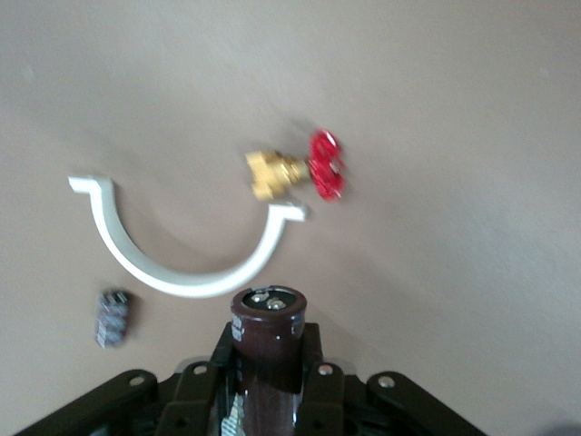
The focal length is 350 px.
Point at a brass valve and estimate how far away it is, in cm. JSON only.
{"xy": [277, 172], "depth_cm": 27.1}
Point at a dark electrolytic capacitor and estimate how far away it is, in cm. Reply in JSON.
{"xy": [269, 312], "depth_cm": 12.9}
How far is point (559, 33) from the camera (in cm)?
25.1
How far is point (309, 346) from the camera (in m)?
0.14
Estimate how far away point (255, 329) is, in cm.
12.8
